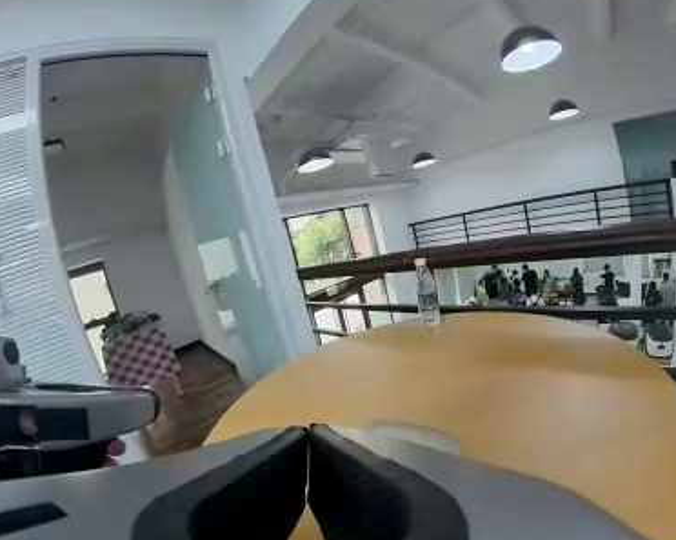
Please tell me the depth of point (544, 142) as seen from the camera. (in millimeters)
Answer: That's 4658 mm.
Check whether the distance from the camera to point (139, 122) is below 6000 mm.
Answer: yes
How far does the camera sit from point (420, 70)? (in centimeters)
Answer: Roughly 384.0 cm.
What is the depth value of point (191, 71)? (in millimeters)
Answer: 1402 mm from the camera.
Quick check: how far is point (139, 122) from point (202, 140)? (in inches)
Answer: About 82.0 in.
